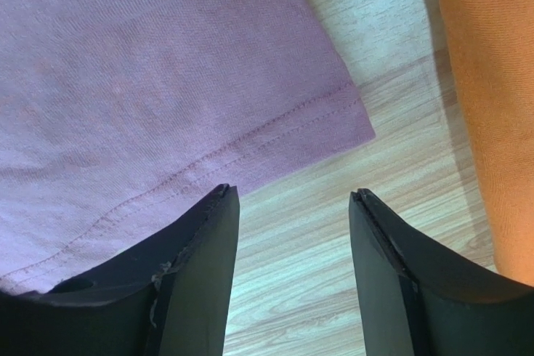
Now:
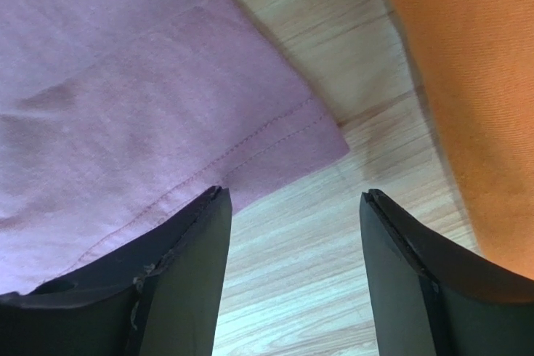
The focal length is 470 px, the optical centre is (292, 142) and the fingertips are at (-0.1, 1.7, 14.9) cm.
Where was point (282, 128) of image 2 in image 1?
[319, 108]
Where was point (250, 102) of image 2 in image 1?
[294, 81]
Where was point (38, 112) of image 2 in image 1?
[96, 65]
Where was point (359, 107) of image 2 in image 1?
[380, 70]
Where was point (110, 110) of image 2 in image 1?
[167, 76]
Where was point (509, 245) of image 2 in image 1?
[515, 189]
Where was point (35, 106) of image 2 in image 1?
[94, 57]
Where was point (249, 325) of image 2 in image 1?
[253, 290]
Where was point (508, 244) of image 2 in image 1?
[514, 189]
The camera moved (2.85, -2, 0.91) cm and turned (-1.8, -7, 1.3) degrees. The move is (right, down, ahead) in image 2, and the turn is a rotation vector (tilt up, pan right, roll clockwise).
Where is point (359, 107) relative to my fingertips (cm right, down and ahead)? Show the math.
In image 1: (380, 70)
Lens distortion: small
Corrected for the turn = (380, 70) rotated by (1.8, 7, -1.3) degrees = (440, 50)
Shift in x = 440 - 359 = 81 px
Pixels from centre = 440 - 292 = 148 px
Depth = (focal length · move right - pixels from centre · move ahead) / shift = (470 · 2.85 - 148 · 0.91) / 81 = (1339.5 - 134.68) / 81 = 1204.82 / 81 = 14.9 cm
Right of the camera = (x - centre x) · depth / focal length = (359 - 292) · 14.9 / 470 = 2.1 cm
Down from the camera = (y - centre y) · depth / focal length = (107 - 142) · 14.9 / 470 = -1.1 cm
From the fingertips = (right, down, depth) - fingertips = (2.1, -1.1, 14.9) - (-0.1, 1.7, 14.9) = (2.2, -2.8, 0.0) cm
If I closed now, would that point be between the fingertips? no
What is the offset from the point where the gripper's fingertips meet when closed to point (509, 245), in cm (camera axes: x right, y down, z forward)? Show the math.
In image 1: (515, 189)
Lens distortion: small
Corrected for the turn = (515, 189) rotated by (1.8, 7, -1.3) degrees = (590, 171)
Shift in x = 590 - 509 = 81 px
Pixels from centre = 590 - 292 = 298 px
Depth = (focal length · move right - pixels from centre · move ahead) / shift = (470 · 2.85 - 298 · 0.91) / 81 = (1339.5 - 271.18) / 81 = 1068.32 / 81 = 13.2 cm
Right of the camera = (x - centre x) · depth / focal length = (509 - 292) · 13.2 / 470 = 6.1 cm
Down from the camera = (y - centre y) · depth / focal length = (245 - 142) · 13.2 / 470 = 2.9 cm
From the fingertips = (right, down, depth) - fingertips = (6.1, 2.9, 13.2) - (-0.1, 1.7, 14.9) = (6.2, 1.2, -1.7) cm
If I closed now, would that point be between the fingertips? no
